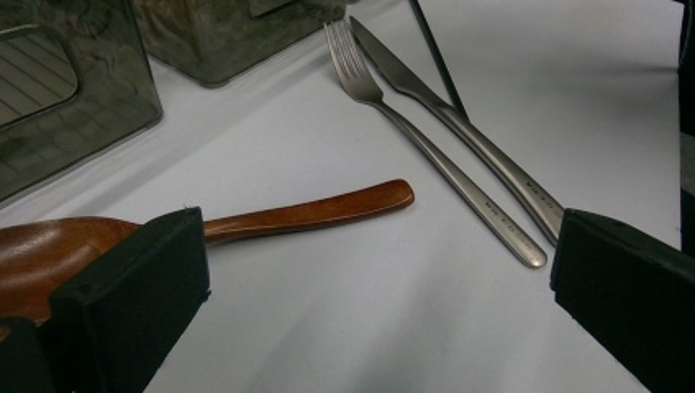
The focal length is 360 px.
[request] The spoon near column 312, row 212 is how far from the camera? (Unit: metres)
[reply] 0.162
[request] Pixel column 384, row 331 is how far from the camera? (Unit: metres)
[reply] 0.139
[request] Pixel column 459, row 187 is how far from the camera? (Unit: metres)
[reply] 0.186
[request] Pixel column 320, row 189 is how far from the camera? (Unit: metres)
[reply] 0.180
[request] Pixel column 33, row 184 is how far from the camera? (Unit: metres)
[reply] 0.156
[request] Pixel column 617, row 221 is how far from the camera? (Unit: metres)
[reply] 0.075
